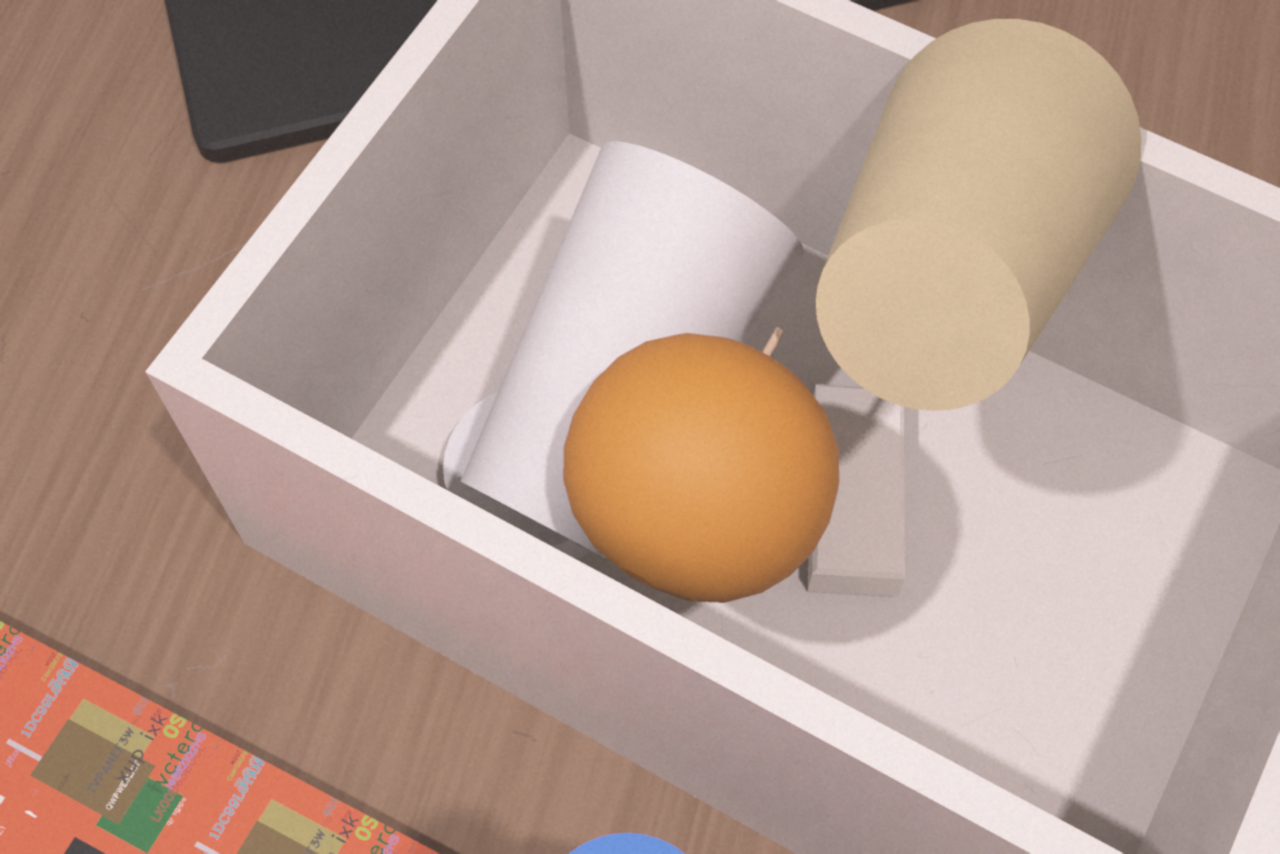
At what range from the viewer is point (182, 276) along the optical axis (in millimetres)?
584

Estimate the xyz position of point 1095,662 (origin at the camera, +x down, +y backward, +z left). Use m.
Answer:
(0.074, -0.520, -0.142)

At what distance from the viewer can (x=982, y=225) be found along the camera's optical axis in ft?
1.251

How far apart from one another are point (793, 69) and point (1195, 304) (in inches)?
5.54

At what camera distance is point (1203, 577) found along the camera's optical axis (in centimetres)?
53.2

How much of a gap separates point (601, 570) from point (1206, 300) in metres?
0.203

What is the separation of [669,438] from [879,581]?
0.467 feet

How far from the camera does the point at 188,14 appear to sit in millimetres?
620

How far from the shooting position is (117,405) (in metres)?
0.562

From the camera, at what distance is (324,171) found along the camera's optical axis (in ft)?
1.507

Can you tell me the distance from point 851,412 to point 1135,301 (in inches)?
3.72

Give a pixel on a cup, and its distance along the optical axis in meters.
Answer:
(620, 295), 0.460 meters

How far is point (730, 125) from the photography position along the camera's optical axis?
550 mm

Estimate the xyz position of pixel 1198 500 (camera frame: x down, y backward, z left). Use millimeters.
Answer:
(24, -543, -183)

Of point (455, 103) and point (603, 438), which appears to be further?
point (455, 103)

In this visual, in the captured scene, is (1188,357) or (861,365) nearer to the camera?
(861,365)

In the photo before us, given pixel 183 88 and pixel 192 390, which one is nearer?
pixel 192 390

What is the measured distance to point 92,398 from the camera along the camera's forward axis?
1.848 ft
